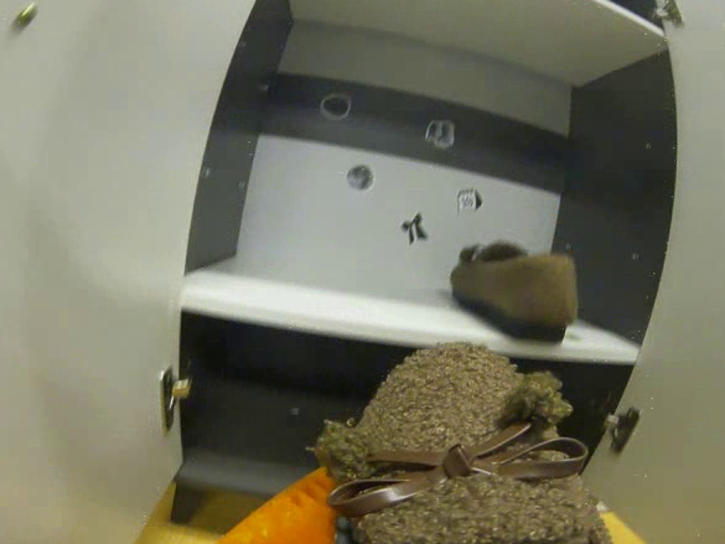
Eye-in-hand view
> Give the depth of the spot at 646,280 relative to the camera. (Unit: centimetres) Tell me briefly.
35.7 cm.
> In this picture, how far from the camera is the spot at 430,17 in centimetres? Tell me briefly.
44.0 cm from the camera.
> Which of the spot at 179,177 and the spot at 518,82 is at the front, depth-wise? Tell me briefly.
Should be the spot at 179,177.
> From this vantage point, how far off is the spot at 296,392 in centimetres? Tell me briefly.
Around 51.1 cm.
> For this image, is the spot at 206,99 less than 66 cm away from the camera? (yes/no)
Yes.
> How far off is the spot at 171,228 from whoever took this picture in centimetres? Tell me briefly.
Roughly 26.2 cm.
> Not the pixel distance, the real one: how far is the spot at 296,392 from the spot at 430,17 in centimetres? Tell me briefly.
Best guess: 62.2 cm.
> Give an estimate of the distance between the spot at 171,228 and the spot at 206,99. (Unit: centimetres) Tell me briefly.
They're about 11.8 cm apart.
